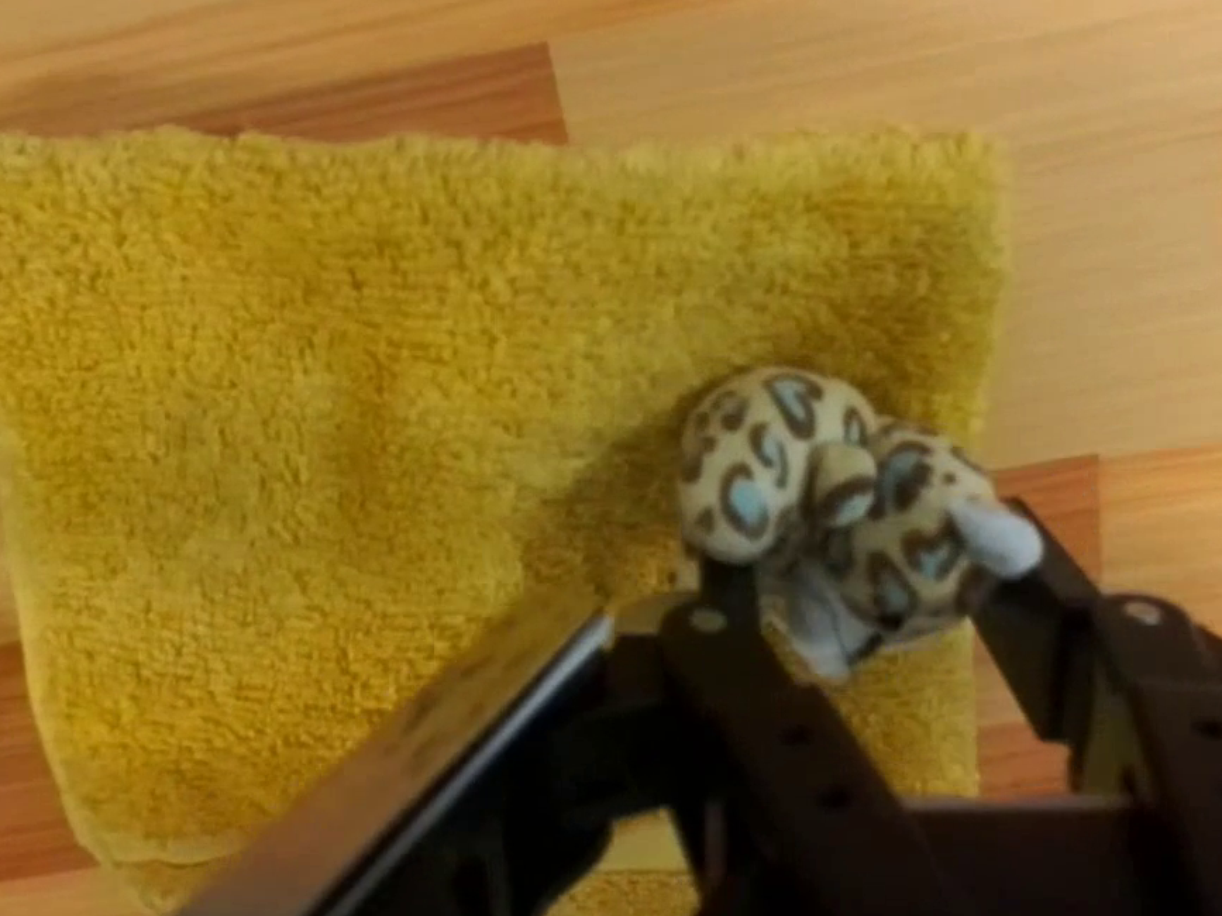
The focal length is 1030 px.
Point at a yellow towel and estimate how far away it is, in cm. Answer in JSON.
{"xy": [296, 417], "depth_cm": 18.1}
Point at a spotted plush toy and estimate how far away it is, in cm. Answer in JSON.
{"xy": [790, 475], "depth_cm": 15.4}
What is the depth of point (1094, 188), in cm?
17.3
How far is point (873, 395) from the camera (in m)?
0.178
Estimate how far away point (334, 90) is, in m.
0.167
